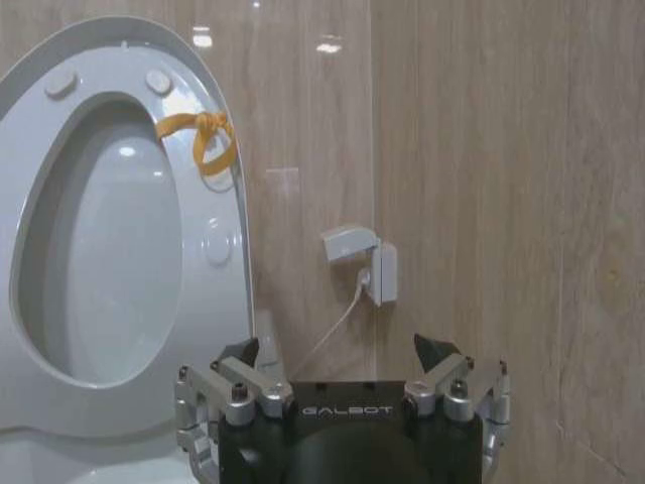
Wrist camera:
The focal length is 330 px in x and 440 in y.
closest to cam between pixel 331,207 and pixel 552,176? Pixel 552,176.
Any idea how far pixel 552,176 is from pixel 395,107? 42.0 centimetres.
What's the z-distance of pixel 395,107 from the camera? 68.5 centimetres.
Pixel 622,298 and pixel 202,261: which of them is farther from the lens? Pixel 202,261.
Would you say pixel 608,279 or pixel 238,301 is farther from the camera? Pixel 238,301.
Find the distance between pixel 202,261 and pixel 331,207. 37.5 centimetres.
Any idea how far pixel 622,298 is from pixel 608,279? 1.5 centimetres.
